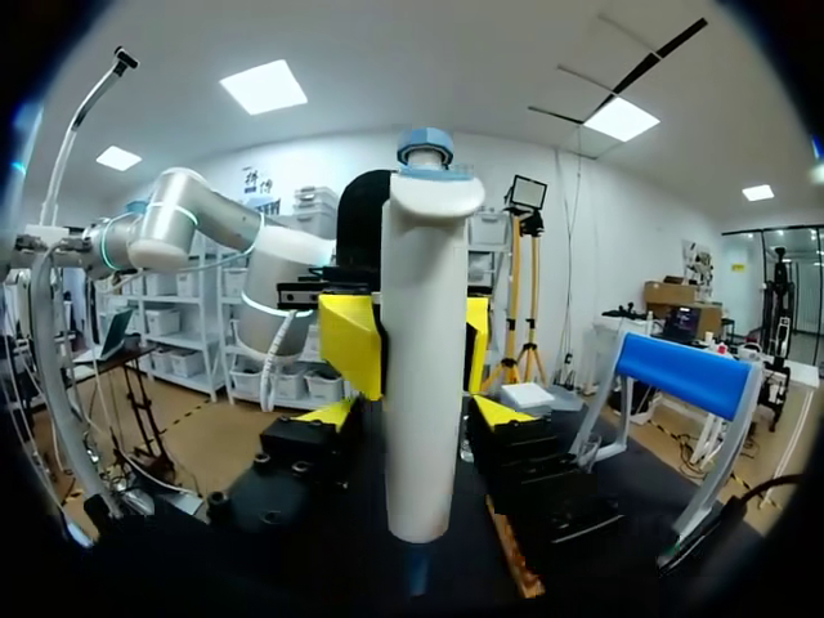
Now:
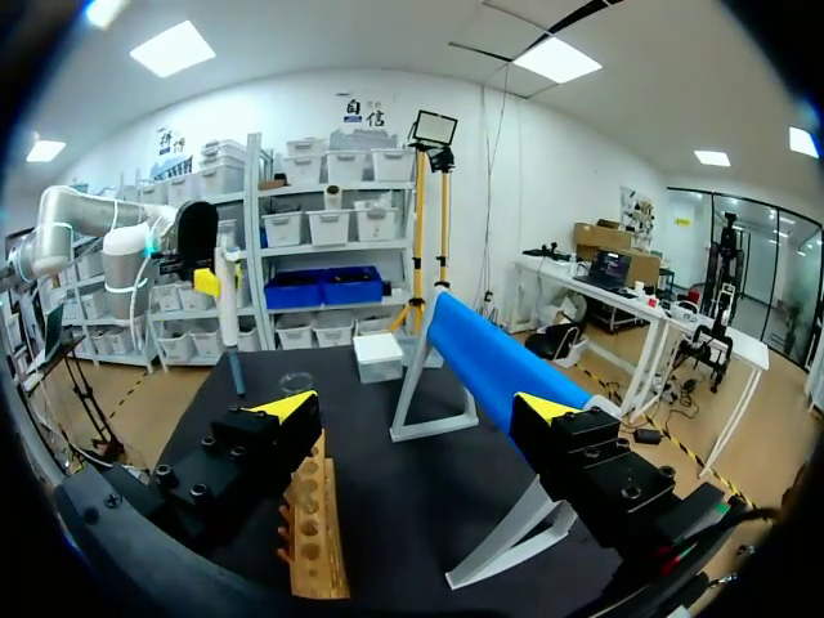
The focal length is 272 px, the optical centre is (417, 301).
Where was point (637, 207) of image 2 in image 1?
[698, 259]
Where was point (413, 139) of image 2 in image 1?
[510, 203]
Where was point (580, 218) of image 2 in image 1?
[649, 276]
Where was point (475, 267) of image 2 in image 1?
[557, 330]
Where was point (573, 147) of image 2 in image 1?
[639, 205]
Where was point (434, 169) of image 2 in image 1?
[522, 233]
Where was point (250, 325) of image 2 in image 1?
[334, 374]
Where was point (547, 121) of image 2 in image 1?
[615, 181]
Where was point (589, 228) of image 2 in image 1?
[657, 286]
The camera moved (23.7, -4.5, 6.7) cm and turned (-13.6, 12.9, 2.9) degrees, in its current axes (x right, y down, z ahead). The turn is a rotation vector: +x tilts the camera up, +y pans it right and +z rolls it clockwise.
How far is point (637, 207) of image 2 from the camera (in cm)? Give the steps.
Same point in image 1: (698, 259)
Lens distortion: too large to triangulate
Depth by eye ≈ 309.7 cm
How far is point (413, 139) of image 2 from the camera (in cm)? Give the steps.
Same point in image 1: (510, 203)
Lens distortion: too large to triangulate
Depth by eye ≈ 149.9 cm
